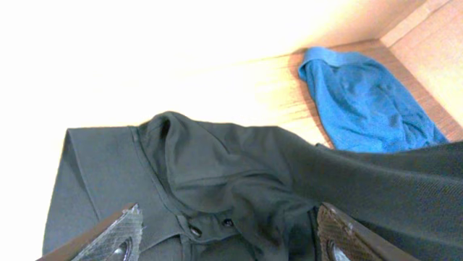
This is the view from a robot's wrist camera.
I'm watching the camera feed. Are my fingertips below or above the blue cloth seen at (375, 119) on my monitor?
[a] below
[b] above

a

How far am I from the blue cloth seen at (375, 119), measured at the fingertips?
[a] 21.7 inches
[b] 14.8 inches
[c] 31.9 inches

b

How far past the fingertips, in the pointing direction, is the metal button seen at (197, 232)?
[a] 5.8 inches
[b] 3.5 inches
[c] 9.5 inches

b

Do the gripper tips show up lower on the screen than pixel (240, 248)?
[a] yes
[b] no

b

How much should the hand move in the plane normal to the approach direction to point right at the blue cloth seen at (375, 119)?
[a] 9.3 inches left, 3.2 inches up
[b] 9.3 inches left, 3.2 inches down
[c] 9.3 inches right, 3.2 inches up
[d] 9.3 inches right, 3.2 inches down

d

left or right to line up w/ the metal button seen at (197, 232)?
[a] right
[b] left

b

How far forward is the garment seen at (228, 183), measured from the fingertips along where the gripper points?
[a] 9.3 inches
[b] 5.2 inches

b

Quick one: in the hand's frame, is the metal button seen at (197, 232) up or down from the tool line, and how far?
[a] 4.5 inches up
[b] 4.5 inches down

b

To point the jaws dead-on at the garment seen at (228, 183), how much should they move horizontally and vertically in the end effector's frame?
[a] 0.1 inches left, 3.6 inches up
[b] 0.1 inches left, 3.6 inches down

b

